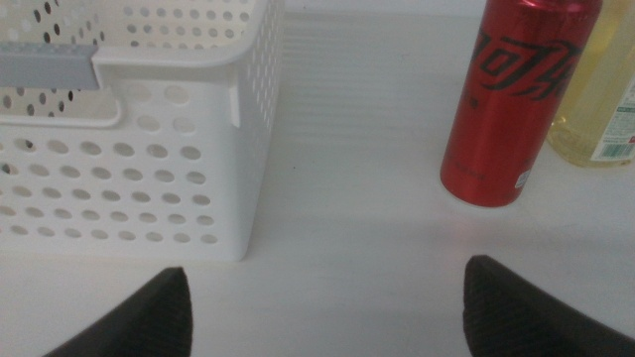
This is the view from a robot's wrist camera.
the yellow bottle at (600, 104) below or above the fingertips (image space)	above
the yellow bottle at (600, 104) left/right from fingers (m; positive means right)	0.198
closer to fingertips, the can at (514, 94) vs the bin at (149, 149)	bin
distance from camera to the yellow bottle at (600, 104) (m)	0.321
